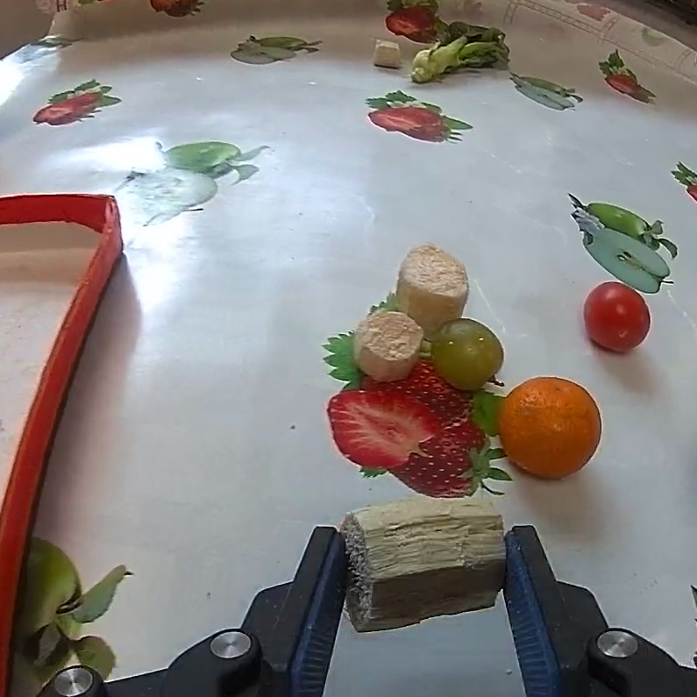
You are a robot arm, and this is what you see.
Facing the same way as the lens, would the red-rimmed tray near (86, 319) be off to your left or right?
left
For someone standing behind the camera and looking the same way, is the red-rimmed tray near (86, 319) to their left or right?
left
